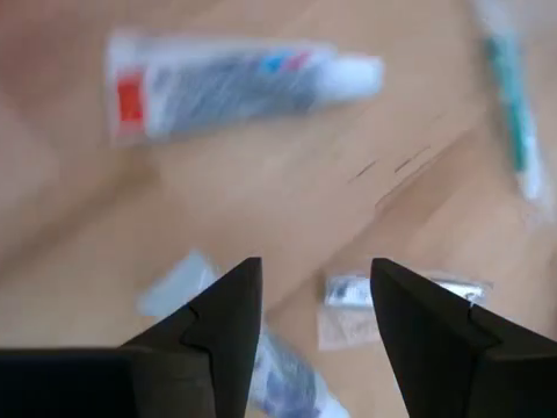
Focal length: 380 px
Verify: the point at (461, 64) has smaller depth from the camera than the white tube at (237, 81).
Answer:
no
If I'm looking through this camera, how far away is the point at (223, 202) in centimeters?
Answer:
15.3
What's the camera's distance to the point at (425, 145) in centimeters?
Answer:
18.3
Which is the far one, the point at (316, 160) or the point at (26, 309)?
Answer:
point at (316, 160)
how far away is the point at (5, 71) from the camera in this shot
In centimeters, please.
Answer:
12.7
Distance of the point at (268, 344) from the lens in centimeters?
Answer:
15.3
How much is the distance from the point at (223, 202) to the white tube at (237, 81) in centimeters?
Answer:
4.7
